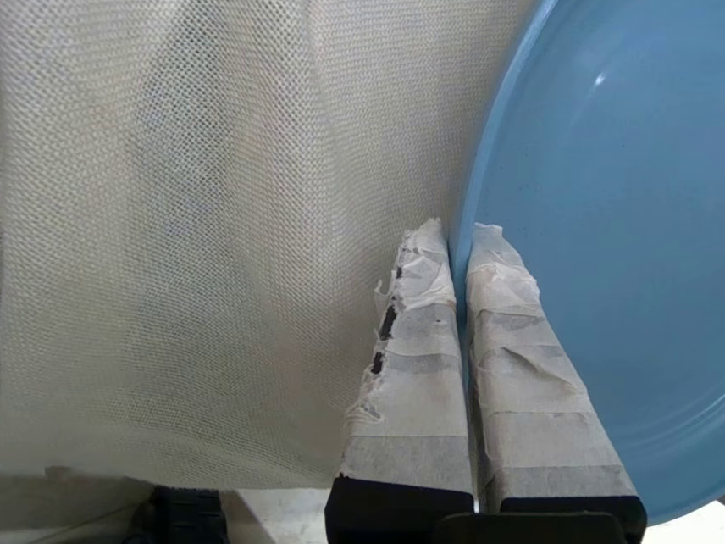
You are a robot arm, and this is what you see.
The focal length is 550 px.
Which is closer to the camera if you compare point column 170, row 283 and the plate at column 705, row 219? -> point column 170, row 283
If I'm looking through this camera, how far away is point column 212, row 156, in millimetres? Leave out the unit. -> 99
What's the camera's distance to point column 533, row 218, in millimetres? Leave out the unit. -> 150
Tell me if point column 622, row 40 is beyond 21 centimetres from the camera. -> No
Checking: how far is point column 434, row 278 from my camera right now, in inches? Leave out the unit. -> 4.5
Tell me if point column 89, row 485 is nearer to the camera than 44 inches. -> Yes
